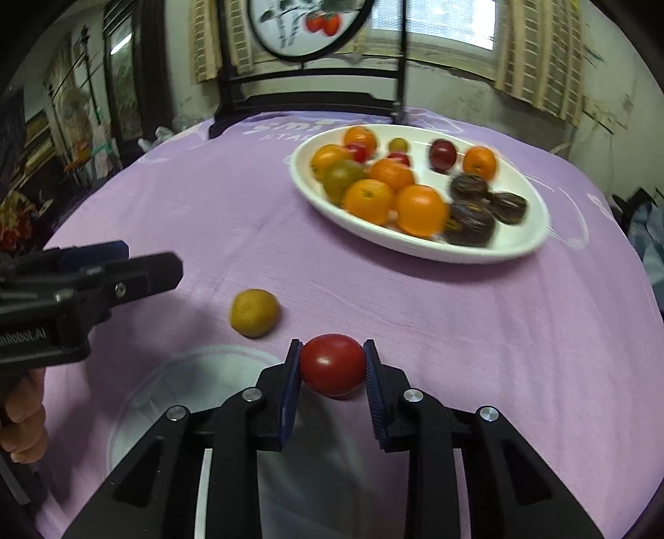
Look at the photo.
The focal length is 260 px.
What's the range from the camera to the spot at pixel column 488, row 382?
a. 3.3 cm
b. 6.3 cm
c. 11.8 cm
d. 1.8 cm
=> c.
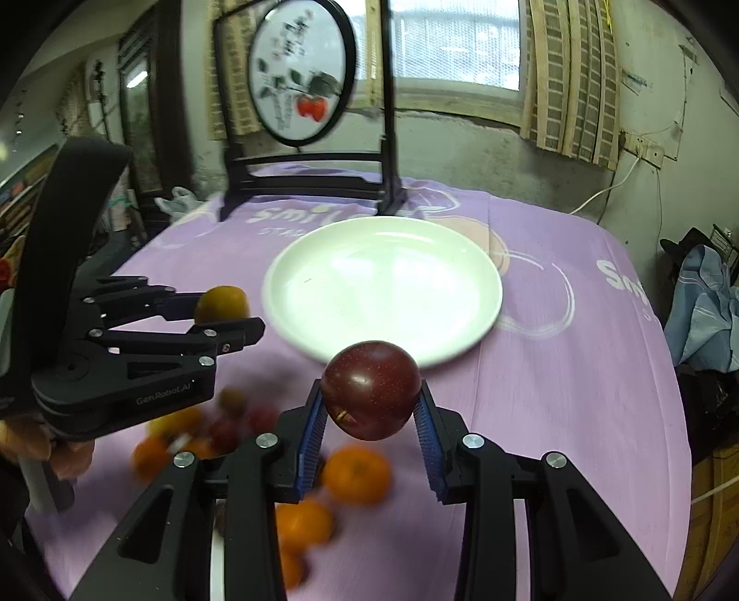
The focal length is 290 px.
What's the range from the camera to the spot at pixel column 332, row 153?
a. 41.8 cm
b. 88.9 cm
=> a.
